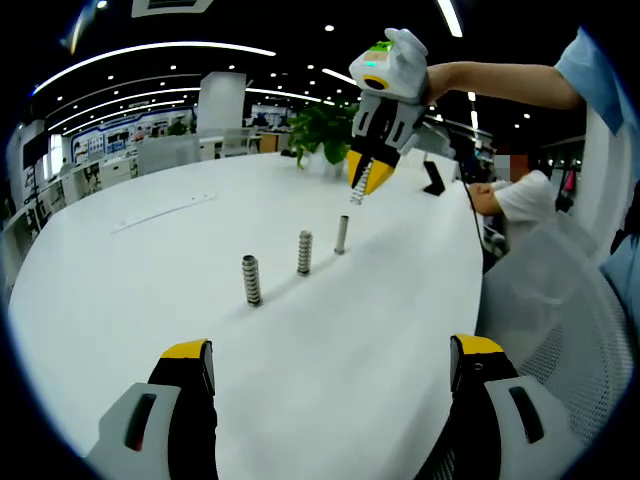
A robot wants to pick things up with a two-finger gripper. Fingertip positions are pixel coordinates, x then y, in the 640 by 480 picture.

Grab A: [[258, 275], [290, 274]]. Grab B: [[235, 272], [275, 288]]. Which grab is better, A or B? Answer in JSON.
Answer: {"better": "B", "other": "finger_hits_object"}

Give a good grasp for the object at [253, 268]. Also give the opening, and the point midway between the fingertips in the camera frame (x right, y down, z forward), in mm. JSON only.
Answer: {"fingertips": [[239, 275], [266, 289]], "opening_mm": 37, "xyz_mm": [-78, 40, 204]}

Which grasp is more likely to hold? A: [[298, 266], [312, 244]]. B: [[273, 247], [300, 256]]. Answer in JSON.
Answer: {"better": "A", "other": "finger_hits_object"}

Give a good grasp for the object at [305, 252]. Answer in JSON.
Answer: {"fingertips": [[288, 265], [318, 245]]}

